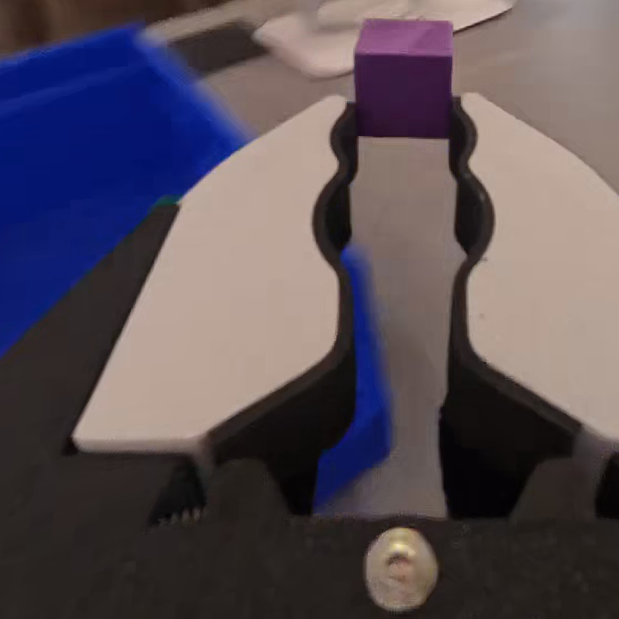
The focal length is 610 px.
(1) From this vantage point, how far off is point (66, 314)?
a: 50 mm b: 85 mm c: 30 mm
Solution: b
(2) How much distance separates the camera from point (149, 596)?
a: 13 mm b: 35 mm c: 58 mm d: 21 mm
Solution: c
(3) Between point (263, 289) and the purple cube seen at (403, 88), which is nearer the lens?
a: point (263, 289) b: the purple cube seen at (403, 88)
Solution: a
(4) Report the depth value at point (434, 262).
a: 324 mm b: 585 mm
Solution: a
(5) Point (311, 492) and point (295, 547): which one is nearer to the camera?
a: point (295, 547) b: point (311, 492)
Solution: a
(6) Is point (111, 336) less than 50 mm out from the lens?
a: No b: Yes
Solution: a
